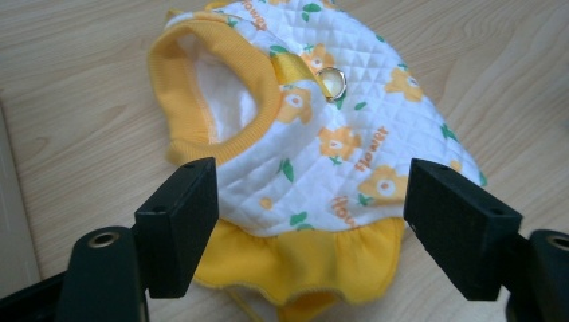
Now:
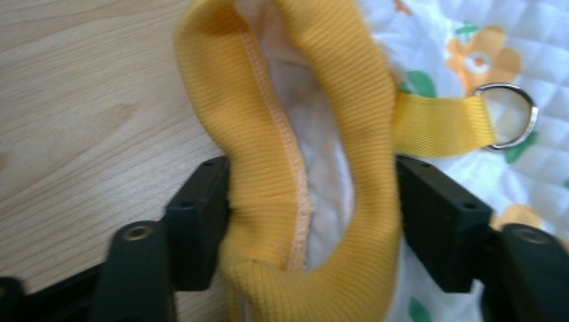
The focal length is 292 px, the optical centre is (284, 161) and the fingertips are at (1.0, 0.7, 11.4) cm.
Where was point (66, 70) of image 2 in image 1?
[83, 92]
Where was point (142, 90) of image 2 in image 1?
[129, 98]
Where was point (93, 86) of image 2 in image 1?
[99, 98]
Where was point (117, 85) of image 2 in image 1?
[114, 96]
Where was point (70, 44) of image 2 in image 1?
[85, 79]
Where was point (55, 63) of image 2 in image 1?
[76, 89]
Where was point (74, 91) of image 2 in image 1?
[88, 102]
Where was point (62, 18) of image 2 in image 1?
[79, 66]
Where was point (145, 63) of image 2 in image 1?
[131, 84]
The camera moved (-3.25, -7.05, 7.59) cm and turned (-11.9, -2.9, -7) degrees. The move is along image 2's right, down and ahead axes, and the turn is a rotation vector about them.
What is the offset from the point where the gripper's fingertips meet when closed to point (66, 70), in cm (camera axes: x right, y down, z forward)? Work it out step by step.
Same point in image 1: (83, 92)
Lens distortion: small
Corrected for the turn = (83, 92) rotated by (11.9, 2.9, 7) degrees = (103, 2)
Parallax in y = 2 - 70 = -68 px
Pixels from centre = 2 - 161 = -159 px
Depth = (focal length · move down - pixels from centre · move ahead) / parallax = (292 · (-7.05) - (-159) · 7.59) / (-68) = (-2058.6 - (-1206.81)) / (-68) = -851.79 / (-68) = 12.5 cm
Right of the camera ≈ -9.5 cm
Down from the camera ≈ -3.9 cm
Offset = (right, down, depth) - fingertips = (-9.5, -3.9, 12.5) - (1.0, 0.7, 11.4) = (-10.5, -4.6, 1.1) cm
Would the fingertips close on that exact spot? no
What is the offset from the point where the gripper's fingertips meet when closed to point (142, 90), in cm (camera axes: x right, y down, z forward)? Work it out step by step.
Same point in image 1: (129, 98)
Lens distortion: small
Corrected for the turn = (129, 98) rotated by (11.9, 2.9, 7) degrees = (150, 14)
Parallax in y = 14 - 90 = -76 px
Pixels from centre = 14 - 161 = -147 px
Depth = (focal length · move down - pixels from centre · move ahead) / parallax = (292 · (-7.05) - (-147) · 7.59) / (-76) = (-2058.6 - (-1115.73)) / (-76) = -942.87 / (-76) = 12.4 cm
Right of the camera = (x - centre x) · depth / focal length = (142 - 284) · 12.4 / 292 = -6.0 cm
Down from the camera = (y - centre y) · depth / focal length = (90 - 161) · 12.4 / 292 = -3.0 cm
Offset = (right, down, depth) - fingertips = (-6.0, -3.0, 12.4) - (1.0, 0.7, 11.4) = (-7.0, -3.7, 1.0) cm
Would the fingertips close on that exact spot? no
